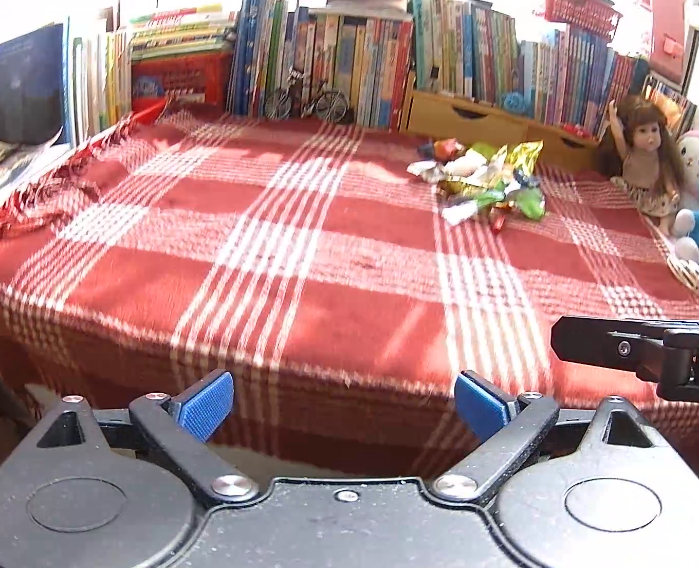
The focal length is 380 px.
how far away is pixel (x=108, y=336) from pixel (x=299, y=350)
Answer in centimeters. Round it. 16 cm
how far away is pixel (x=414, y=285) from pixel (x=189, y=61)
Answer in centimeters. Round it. 65 cm
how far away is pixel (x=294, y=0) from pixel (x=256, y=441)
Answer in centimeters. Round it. 75 cm
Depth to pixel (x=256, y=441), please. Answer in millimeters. 320 mm
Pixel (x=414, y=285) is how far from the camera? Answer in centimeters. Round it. 34 cm
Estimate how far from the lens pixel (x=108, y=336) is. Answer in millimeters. 260 mm
